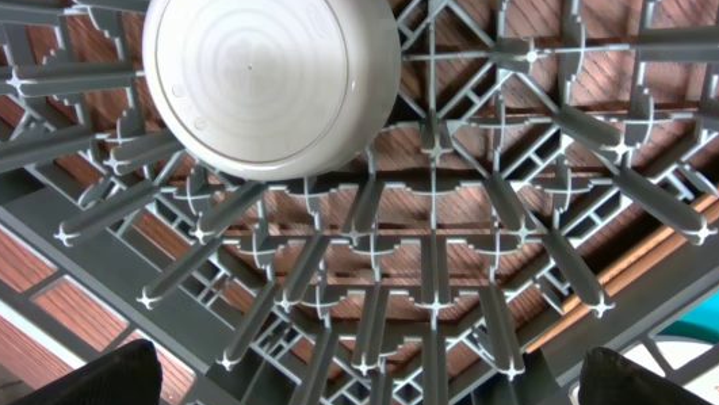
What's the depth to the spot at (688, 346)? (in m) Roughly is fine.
roughly 0.28 m
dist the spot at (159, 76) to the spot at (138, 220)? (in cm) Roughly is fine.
roughly 16 cm
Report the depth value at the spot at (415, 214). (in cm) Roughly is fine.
roughly 28 cm
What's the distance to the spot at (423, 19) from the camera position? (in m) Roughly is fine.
roughly 0.24 m
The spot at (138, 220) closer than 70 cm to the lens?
yes
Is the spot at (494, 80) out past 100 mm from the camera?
yes
